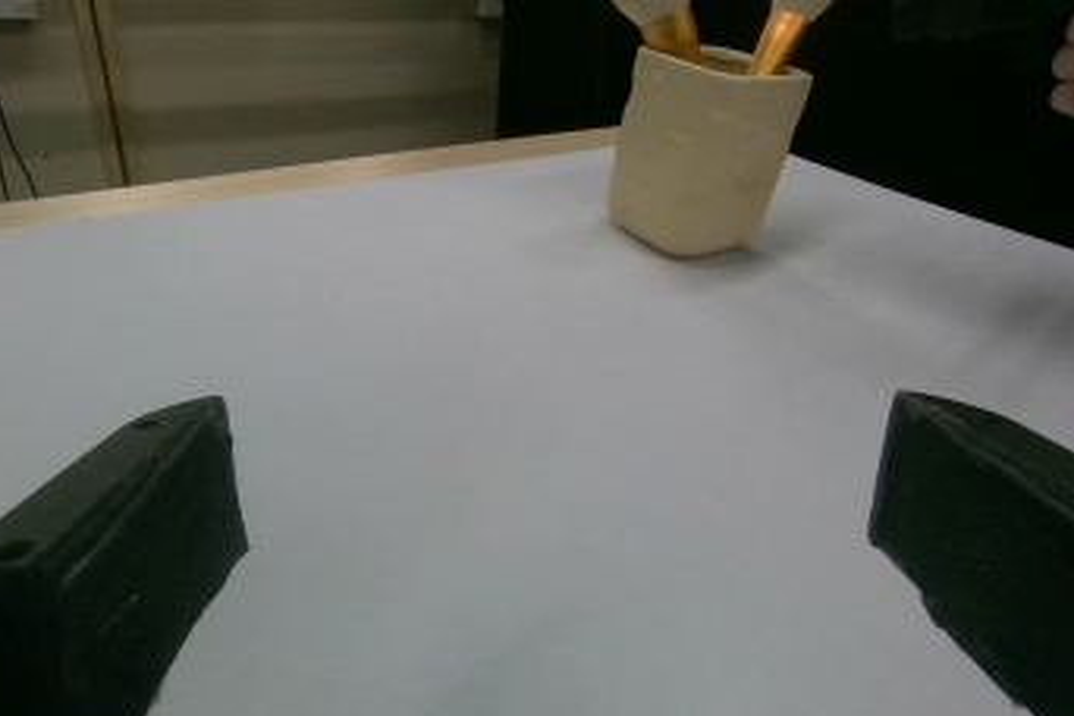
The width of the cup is 3.8in.
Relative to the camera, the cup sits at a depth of 14.8in.
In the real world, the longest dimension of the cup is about 5.4in.
